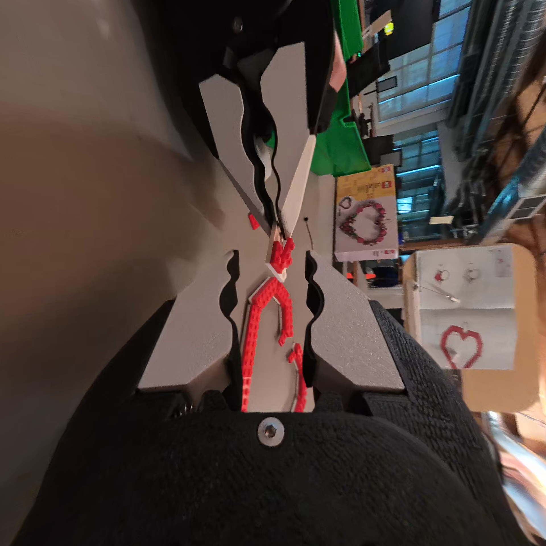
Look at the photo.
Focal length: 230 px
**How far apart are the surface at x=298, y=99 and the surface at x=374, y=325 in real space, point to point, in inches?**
4.7

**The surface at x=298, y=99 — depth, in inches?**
4.8

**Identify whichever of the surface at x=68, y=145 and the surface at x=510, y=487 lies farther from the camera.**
surface at x=510, y=487

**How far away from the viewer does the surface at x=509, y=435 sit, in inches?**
177.2

